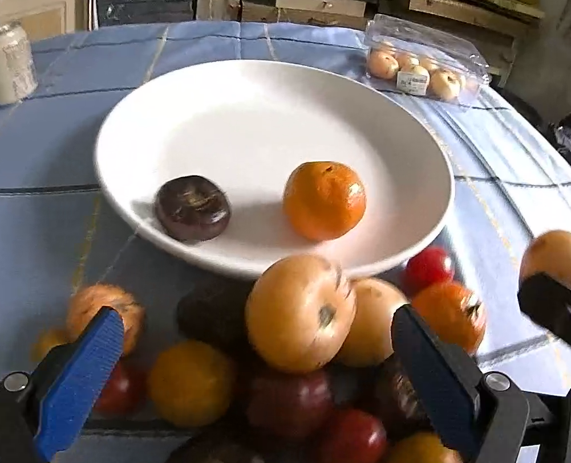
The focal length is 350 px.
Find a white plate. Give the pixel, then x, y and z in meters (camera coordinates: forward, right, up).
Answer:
(257, 98), at (0.318, -0.026, 0.127)

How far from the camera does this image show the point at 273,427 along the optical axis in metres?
0.12

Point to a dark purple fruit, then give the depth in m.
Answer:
[193,207], 0.184 m

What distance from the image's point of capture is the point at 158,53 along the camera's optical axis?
40.2 centimetres

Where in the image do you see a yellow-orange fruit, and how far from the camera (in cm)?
(300,312), 12.4 cm

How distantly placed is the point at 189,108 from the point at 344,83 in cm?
15.3

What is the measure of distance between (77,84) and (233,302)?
0.35 m

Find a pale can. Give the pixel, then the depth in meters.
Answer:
(9, 65), 0.261 meters

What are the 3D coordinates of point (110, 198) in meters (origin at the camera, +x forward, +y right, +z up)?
(0.173, -0.094, 0.017)

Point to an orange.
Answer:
(324,207)

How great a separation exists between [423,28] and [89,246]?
0.51 meters

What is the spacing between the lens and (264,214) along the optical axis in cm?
22.3

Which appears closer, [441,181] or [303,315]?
[303,315]

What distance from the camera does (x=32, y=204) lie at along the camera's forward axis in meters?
0.21

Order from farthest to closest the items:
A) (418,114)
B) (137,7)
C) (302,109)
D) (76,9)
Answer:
(137,7) > (76,9) > (418,114) > (302,109)

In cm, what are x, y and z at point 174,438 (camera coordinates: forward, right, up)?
(13.4, -4.8, -9.5)

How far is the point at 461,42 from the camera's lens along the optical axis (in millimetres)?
409

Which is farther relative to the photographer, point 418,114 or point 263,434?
point 418,114

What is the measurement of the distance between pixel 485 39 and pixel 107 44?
1.49m

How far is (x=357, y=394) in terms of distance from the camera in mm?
160

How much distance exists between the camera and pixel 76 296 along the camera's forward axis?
0.455 feet

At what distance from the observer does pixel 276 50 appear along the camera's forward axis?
0.45m
